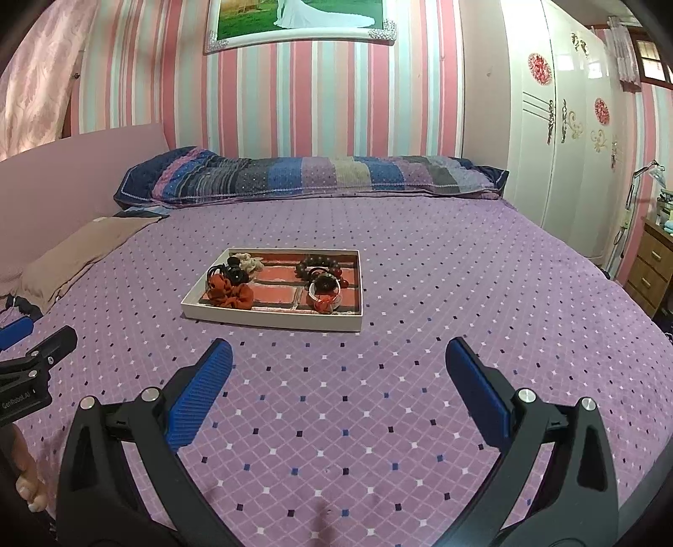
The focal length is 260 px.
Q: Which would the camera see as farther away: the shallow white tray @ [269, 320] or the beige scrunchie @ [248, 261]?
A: The beige scrunchie.
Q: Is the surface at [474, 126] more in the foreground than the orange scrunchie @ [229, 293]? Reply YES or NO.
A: NO.
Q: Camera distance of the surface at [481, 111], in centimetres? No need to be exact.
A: 130 cm.
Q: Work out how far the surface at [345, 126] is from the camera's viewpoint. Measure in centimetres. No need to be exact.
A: 162 cm.
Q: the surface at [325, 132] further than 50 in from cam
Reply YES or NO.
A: YES.
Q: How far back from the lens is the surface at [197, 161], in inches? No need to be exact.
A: 57 in.
